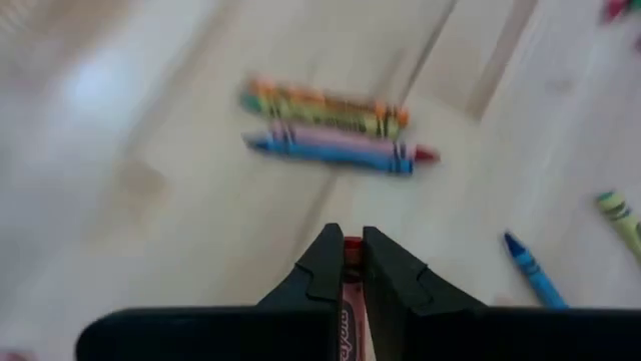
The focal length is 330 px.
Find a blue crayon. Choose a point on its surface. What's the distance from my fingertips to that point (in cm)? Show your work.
Where the fingertips would meet: pixel (353, 240), depth ≈ 11.0 cm
Blue crayon: pixel (393, 164), depth ≈ 17.2 cm
Ahead = object depth − fingertip depth = 17.2 − 11.0 = 6.2 cm
Right of the fingertips ≈ 2.7 cm
Down from the fingertips ≈ -2.9 cm
Straight-line distance = √(ahead² + right² + down²) = √(6.2² + 2.7² + (-2.9)²) = 7.4 cm
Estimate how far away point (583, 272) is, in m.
0.165
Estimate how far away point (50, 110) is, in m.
0.190
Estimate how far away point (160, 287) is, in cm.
16.9
